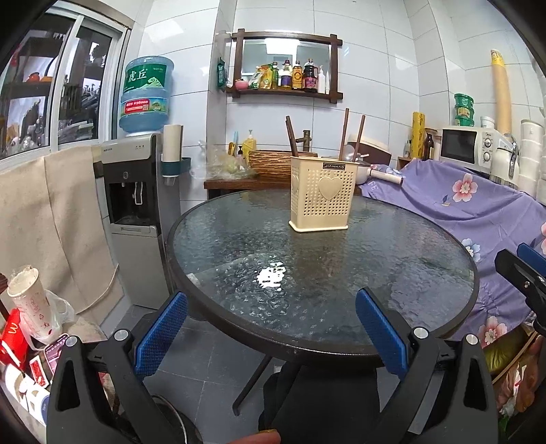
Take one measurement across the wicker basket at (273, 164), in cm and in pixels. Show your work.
Physical size ≈ 12.8 cm
Opposite edges: (269, 176), (270, 150)
Apparent size = √((270 - 269)² + (176 - 150)²) = 26 px
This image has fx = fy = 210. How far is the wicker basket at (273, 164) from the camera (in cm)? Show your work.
Distance = focal length × physical size / apparent size = 210 × 12.8 / 26 = 103.4 cm
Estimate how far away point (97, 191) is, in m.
0.741
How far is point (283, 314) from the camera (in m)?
0.228
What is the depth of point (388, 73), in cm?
106.7
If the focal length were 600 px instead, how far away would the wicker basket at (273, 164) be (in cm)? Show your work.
Distance = focal length × physical size / apparent size = 600 × 12.8 / 26 = 295.4 cm
